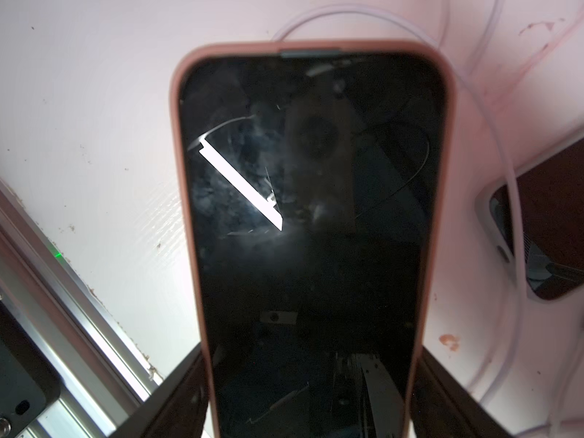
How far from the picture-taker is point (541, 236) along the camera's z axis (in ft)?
0.441

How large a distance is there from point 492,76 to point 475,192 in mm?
66

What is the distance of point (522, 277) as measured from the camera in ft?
0.451

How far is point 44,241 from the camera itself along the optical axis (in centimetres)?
17.4

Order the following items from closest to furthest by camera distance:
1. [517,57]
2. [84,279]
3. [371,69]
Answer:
[371,69]
[517,57]
[84,279]

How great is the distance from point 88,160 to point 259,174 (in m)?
0.159

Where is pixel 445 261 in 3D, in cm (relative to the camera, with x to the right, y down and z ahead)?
(9.6, 2.5, 14.9)

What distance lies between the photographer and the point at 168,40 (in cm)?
15.8

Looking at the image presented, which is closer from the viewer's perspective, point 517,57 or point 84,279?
point 517,57

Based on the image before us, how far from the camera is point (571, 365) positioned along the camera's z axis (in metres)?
0.145

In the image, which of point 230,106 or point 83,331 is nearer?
point 230,106

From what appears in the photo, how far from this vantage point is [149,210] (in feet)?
0.542

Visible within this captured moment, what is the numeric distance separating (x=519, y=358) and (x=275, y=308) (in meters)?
0.171

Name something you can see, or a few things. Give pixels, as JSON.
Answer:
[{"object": "phone", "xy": [307, 227]}]

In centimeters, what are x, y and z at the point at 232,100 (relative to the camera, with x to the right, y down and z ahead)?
(-1.5, -2.9, 6.5)

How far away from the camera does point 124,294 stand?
17.0cm

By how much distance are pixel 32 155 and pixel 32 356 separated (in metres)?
0.124

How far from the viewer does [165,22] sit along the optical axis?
15.7 cm
